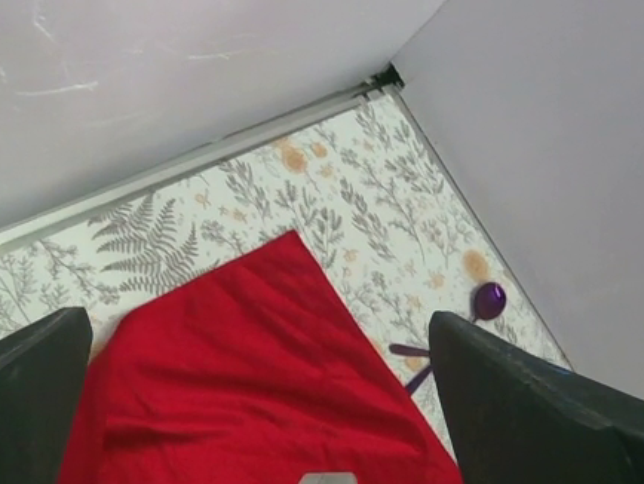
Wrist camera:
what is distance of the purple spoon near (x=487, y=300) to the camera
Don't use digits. twenty-seven inches
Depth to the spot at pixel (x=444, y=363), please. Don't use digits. six inches
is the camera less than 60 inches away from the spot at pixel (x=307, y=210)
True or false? true
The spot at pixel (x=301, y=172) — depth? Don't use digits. twenty-five inches
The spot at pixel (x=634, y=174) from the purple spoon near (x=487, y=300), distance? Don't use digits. eight inches
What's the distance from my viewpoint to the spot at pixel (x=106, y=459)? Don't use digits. seventeen inches
